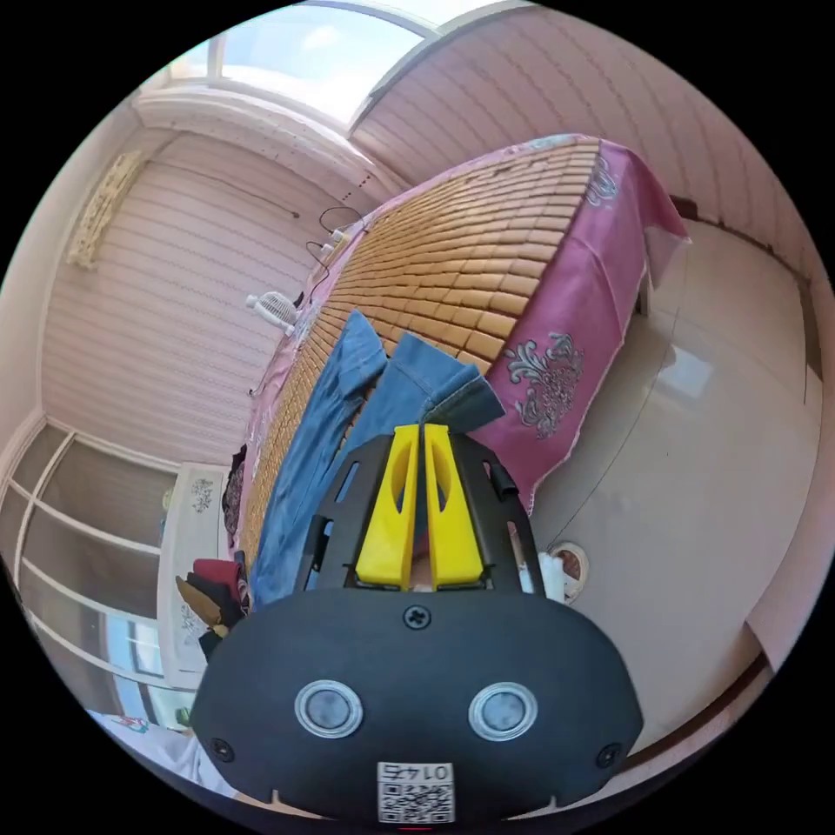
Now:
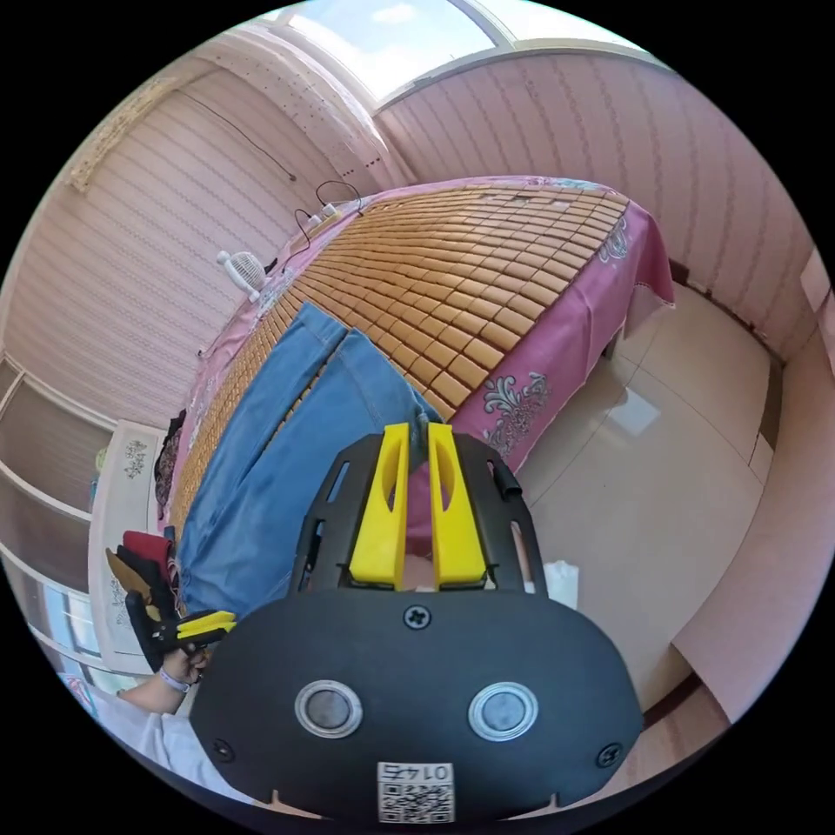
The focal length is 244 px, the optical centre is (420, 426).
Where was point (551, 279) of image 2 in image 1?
[545, 235]
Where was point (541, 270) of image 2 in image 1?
[534, 229]
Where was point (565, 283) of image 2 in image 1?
[561, 235]
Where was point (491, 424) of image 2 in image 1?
[522, 394]
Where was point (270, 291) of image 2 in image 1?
[303, 323]
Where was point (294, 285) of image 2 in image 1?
[322, 311]
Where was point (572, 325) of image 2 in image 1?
[582, 276]
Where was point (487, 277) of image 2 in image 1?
[486, 252]
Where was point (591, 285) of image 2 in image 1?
[589, 231]
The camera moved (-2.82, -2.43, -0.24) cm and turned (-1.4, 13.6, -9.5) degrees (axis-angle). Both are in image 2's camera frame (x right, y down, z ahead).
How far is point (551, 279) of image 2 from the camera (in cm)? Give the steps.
Same point in image 1: (545, 235)
Lens distortion: too large to triangulate
Estimated depth ≈ 23.0 cm
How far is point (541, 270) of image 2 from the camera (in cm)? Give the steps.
Same point in image 1: (534, 229)
Lens distortion: too large to triangulate
Estimated depth ≈ 23.9 cm
